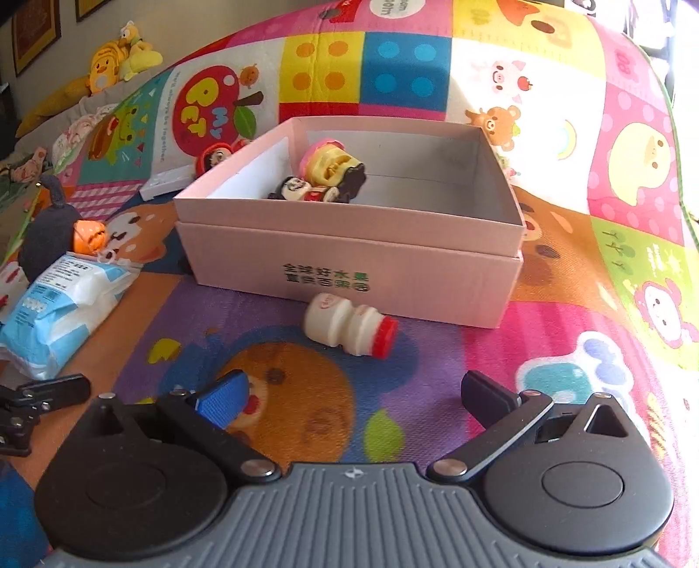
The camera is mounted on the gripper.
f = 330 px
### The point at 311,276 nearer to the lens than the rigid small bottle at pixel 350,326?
no

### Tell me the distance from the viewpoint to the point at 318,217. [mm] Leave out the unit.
155

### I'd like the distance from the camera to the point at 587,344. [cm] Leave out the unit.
15.9

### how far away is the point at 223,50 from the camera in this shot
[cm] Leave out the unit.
32.6

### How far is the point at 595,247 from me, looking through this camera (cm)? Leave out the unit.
29.0

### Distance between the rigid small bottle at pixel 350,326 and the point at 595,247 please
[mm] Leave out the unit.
311

